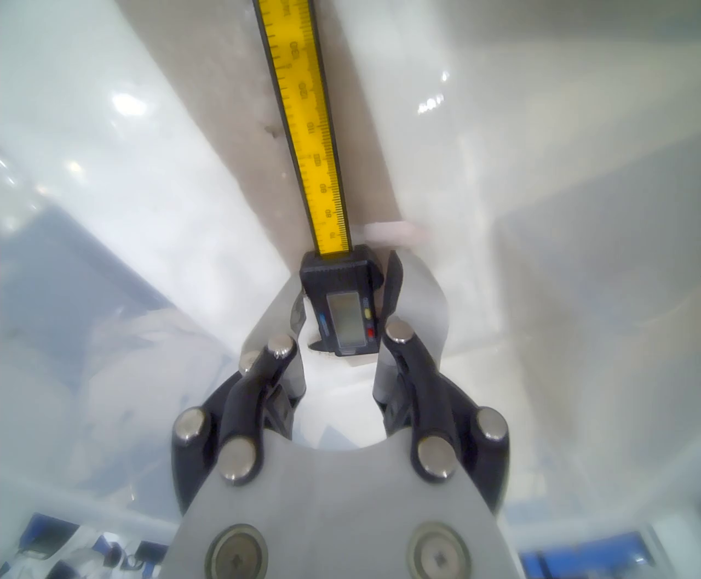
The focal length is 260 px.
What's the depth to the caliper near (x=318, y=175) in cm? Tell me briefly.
I'd estimate 9.3 centimeters.
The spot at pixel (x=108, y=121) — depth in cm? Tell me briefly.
Close to 9.1 centimeters.
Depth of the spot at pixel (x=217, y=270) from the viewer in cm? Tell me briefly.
It's roughly 13.4 centimeters from the lens.
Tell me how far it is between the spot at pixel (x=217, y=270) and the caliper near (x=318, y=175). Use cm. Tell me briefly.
7.6 centimeters or so.
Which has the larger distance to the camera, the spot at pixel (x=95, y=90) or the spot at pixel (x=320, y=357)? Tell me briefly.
The spot at pixel (x=320, y=357) is deeper.
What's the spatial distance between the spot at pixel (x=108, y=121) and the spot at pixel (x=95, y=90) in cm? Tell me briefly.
It comes to 1.1 centimeters.
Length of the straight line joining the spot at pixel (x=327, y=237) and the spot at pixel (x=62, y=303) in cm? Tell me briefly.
About 12.4 centimeters.
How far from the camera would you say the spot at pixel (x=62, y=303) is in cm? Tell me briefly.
Close to 11.3 centimeters.
